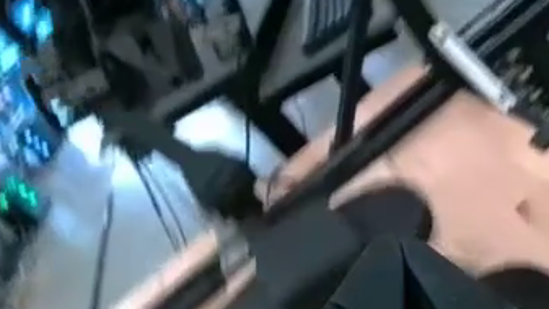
Q: which of point (393, 101) and point (65, 93) does the camera see from farther away
Return JSON.
A: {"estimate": "point (393, 101)"}
Q: Can you measure point (65, 93) to point (264, 72)? (Unit: inches) Return JSON.
A: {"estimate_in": 30.6}
Q: Depth estimate for point (227, 17), please. (Unit: inches) Return JSON.
A: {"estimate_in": 19.7}
Q: What is the distance between the camera and point (460, 306)? (Unit: inches) Return JSON.
A: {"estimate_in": 2.8}
Q: Work out which of point (264, 72) and point (424, 179) is closer to the camera. Return JSON.
A: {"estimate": "point (424, 179)"}
Q: how far away is point (305, 47) from the camera in this shot
(Unit: inches) Return JSON.
A: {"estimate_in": 43.9}
Q: What is the Euclidean distance between point (305, 47) and point (460, 306)? (Unit: inches) Return JSON.
A: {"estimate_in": 42.2}
